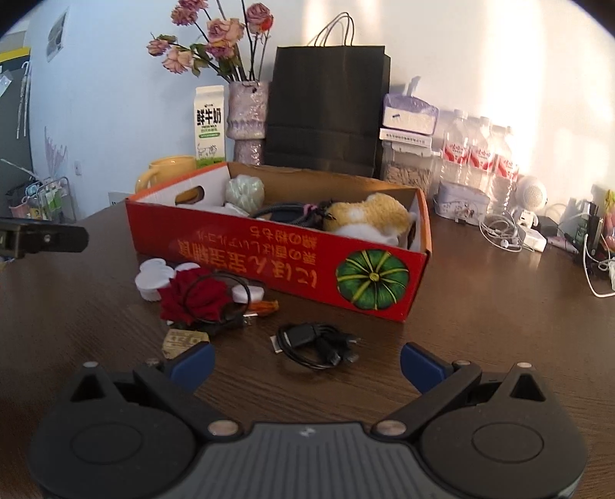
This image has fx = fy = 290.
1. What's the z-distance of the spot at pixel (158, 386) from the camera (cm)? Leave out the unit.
6.9
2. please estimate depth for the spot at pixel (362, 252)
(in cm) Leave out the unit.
21.6
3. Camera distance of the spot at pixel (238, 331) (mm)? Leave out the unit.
222
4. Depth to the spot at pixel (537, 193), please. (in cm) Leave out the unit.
45.3
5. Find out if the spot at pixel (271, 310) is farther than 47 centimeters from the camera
No.
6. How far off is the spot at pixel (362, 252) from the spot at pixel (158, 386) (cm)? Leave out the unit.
17.6
